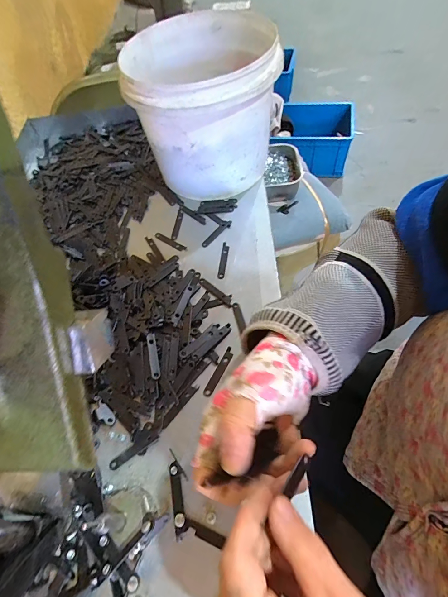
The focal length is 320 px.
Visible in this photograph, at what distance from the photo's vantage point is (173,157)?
41.3cm

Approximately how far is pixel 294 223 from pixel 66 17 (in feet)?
7.937

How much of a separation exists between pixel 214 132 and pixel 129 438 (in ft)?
1.107

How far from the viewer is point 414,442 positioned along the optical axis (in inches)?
10.08

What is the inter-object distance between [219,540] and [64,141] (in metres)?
0.651

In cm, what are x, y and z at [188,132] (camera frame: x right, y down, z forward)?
(-4.1, -18.9, 37.2)

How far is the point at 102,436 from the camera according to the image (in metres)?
0.297

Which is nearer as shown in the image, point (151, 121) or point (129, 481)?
point (129, 481)

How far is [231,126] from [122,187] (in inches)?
8.00

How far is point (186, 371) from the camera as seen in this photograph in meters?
0.319

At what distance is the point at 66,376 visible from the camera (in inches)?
4.83

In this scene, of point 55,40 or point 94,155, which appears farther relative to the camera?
point 55,40

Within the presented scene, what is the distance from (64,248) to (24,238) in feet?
1.172

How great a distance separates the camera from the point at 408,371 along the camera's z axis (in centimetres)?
28.0

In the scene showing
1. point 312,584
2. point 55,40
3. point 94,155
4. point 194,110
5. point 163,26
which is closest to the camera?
point 312,584

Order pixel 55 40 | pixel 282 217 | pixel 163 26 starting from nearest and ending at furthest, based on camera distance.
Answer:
pixel 163 26 → pixel 282 217 → pixel 55 40

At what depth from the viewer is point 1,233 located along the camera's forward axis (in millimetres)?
99

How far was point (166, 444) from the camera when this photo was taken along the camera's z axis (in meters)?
0.291

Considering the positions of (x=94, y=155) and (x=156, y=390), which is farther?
(x=94, y=155)

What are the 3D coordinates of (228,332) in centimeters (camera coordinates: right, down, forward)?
(0.4, 3.7, 34.2)

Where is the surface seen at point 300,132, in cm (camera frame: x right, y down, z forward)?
(41.6, -90.7, 179.7)

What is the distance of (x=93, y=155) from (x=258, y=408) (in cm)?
50.2

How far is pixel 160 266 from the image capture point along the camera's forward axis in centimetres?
40.6
